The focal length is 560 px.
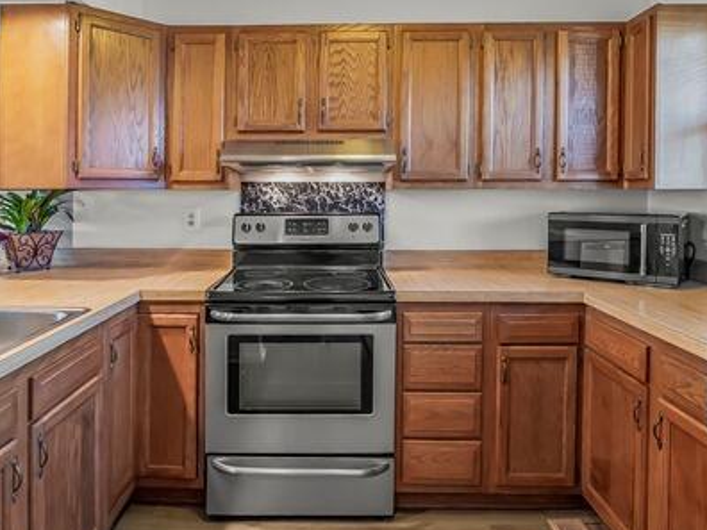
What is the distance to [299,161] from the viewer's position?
8.20 feet

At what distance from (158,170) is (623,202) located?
237cm

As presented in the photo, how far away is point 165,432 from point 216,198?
1.20 m

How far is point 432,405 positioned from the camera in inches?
92.2

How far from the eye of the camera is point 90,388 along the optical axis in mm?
1915

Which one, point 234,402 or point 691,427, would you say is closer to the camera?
point 691,427

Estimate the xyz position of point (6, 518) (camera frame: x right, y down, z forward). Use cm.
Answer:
(-84, 61, 144)

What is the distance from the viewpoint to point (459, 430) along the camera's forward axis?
235 centimetres

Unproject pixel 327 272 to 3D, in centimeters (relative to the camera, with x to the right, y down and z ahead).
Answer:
(-12, 3, 276)

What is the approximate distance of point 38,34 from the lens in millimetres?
2312

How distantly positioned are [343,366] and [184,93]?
4.92 ft

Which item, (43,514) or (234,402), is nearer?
(43,514)

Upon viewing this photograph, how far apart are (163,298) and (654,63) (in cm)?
225

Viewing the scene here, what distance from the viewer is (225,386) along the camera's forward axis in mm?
2300

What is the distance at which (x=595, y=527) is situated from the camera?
2.29 m

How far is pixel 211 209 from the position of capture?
2.98m

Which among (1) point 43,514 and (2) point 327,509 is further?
(2) point 327,509

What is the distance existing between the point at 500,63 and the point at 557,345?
1316mm

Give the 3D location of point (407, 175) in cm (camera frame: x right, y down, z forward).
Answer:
(26, -43, 266)

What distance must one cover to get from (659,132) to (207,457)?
2.29 metres

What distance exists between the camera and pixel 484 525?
231 centimetres
